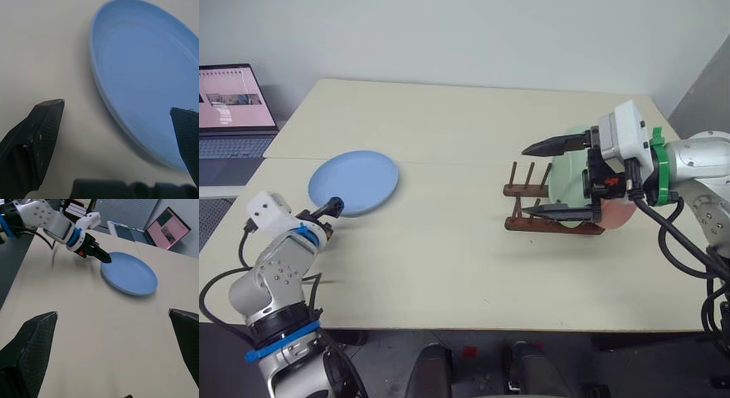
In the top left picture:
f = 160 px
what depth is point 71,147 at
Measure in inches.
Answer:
about 4.1 inches
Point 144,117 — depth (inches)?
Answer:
about 5.2 inches
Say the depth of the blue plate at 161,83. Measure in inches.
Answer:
about 6.7 inches
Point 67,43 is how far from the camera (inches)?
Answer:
about 5.5 inches
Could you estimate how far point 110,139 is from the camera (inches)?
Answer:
about 4.7 inches
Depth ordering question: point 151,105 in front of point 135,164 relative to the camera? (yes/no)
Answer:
no
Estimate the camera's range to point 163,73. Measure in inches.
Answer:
about 7.2 inches
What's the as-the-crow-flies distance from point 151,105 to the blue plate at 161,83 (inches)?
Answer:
about 1.6 inches
